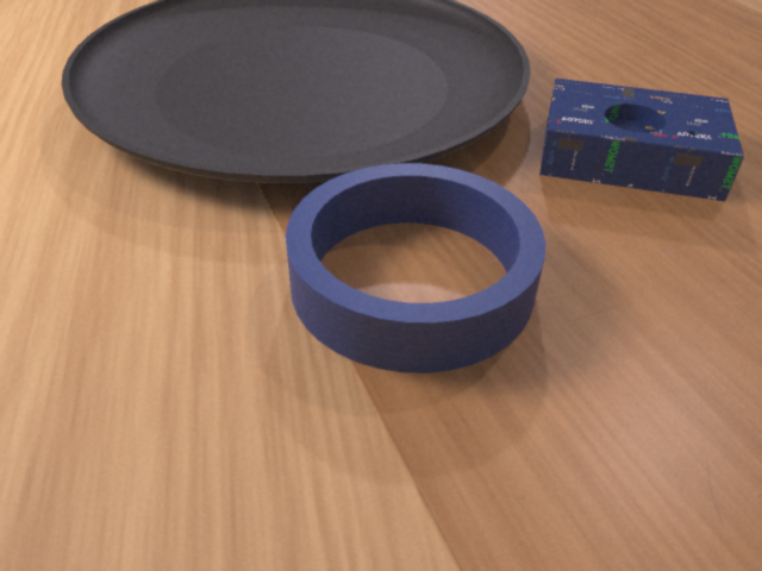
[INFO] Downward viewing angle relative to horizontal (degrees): 42 degrees
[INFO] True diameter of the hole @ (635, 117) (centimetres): 2.8 centimeters
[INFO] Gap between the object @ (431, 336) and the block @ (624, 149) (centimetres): 5.3 centimeters
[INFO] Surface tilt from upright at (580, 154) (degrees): 0 degrees
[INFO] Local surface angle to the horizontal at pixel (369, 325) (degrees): 90 degrees
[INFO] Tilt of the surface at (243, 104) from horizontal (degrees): 0 degrees
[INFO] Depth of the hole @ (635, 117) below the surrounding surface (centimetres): 0.8 centimeters
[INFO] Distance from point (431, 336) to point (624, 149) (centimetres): 14.8 centimeters
